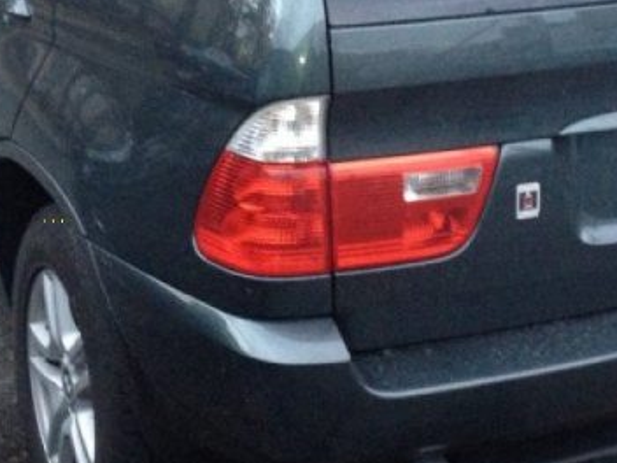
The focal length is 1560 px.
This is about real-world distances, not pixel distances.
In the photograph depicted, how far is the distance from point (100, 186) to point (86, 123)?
15 cm

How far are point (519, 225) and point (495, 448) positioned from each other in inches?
17.7

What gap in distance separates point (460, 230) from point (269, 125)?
0.38 metres

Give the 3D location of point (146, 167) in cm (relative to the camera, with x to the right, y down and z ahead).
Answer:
(-29, -12, 283)

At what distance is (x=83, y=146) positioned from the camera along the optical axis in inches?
119

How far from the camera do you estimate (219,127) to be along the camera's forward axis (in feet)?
8.74

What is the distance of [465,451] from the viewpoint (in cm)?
288

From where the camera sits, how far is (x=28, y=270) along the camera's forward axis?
11.1ft

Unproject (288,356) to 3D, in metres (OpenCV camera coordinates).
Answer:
(-0.03, 0.21, 2.66)

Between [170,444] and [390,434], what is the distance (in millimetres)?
529

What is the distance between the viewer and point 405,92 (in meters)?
2.60

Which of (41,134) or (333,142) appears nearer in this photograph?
(333,142)

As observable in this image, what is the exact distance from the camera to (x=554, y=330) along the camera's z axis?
2.84 meters

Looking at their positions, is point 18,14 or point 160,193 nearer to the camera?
point 160,193

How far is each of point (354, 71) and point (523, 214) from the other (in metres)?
0.41

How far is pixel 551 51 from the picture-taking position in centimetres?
268

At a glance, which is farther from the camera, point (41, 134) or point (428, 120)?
point (41, 134)

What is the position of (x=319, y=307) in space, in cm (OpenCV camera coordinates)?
(2, 13, 268)

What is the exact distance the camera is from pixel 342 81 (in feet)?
8.43

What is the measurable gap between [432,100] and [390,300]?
1.16 feet

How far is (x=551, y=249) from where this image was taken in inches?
109
